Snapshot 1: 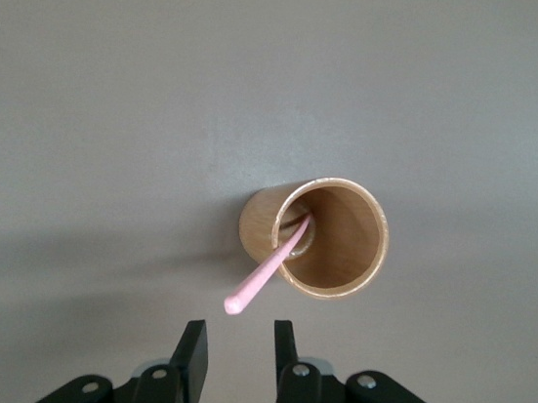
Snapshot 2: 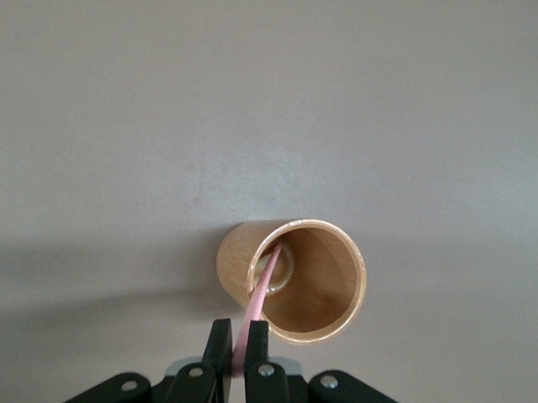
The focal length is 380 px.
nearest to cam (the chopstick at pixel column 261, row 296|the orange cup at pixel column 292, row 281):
the chopstick
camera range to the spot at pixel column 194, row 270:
0.33 m
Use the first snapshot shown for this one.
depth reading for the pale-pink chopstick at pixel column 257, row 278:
0.19 m
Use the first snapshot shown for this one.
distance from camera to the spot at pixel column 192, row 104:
0.34 m
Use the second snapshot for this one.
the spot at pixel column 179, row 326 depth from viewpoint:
0.33 m
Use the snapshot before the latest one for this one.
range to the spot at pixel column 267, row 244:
0.24 m
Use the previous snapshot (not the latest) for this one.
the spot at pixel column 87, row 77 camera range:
0.32 m
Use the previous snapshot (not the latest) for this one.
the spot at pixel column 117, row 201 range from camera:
0.32 m
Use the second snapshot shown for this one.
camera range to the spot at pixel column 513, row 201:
0.44 m
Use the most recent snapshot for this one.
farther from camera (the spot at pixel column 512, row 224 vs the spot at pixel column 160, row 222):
the spot at pixel column 512, row 224
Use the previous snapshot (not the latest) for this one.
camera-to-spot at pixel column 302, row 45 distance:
0.36 m
